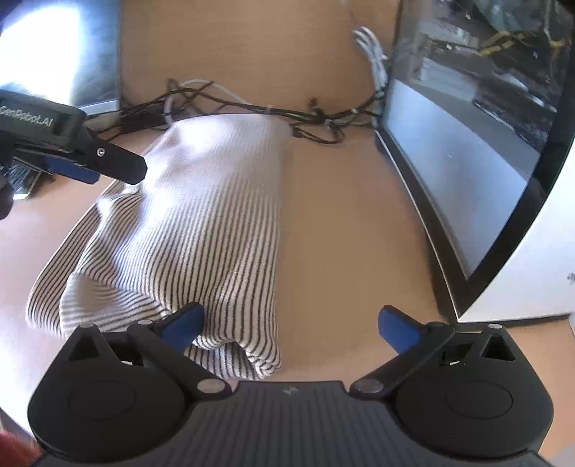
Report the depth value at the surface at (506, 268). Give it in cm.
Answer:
about 13.4 centimetres
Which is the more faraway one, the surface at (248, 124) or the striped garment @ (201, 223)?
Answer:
the surface at (248, 124)
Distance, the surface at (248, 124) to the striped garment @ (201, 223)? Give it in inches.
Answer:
about 6.2 inches
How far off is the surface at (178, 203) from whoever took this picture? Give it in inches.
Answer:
about 7.1 inches
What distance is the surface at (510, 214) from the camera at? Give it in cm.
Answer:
about 13.2 centimetres
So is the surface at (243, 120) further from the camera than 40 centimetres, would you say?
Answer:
no
